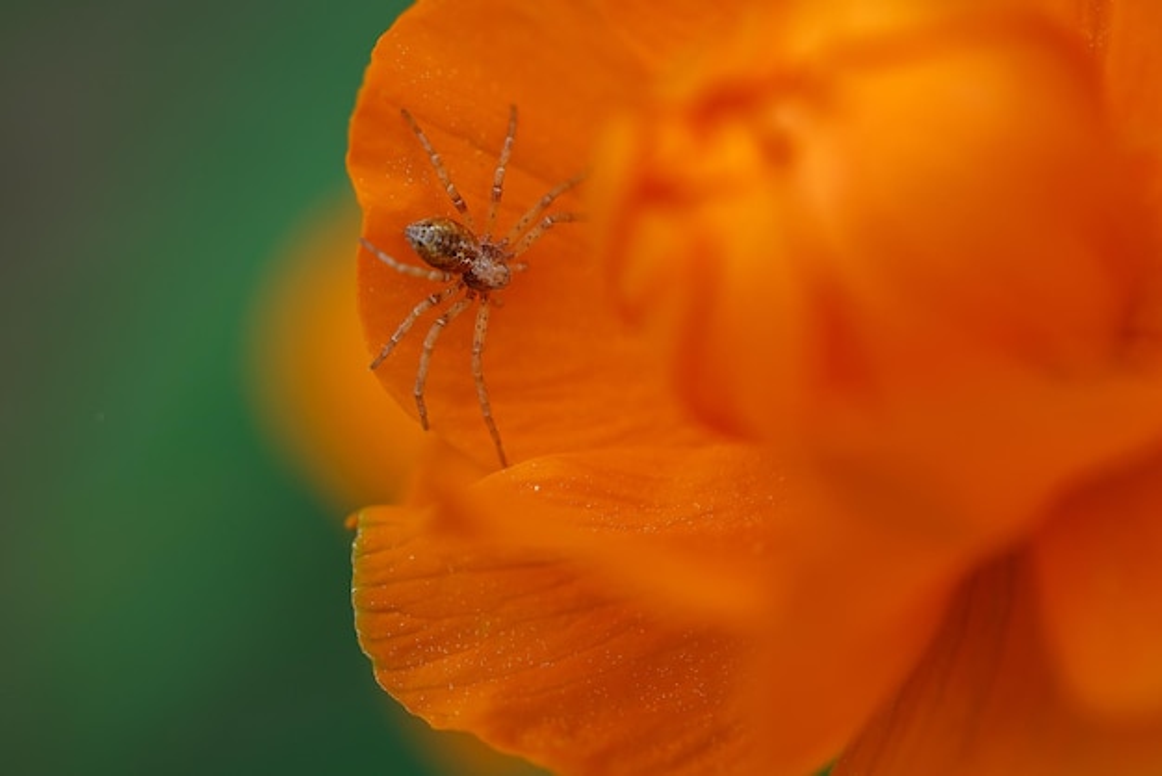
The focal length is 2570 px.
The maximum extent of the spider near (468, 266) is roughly 1.4 centimeters.
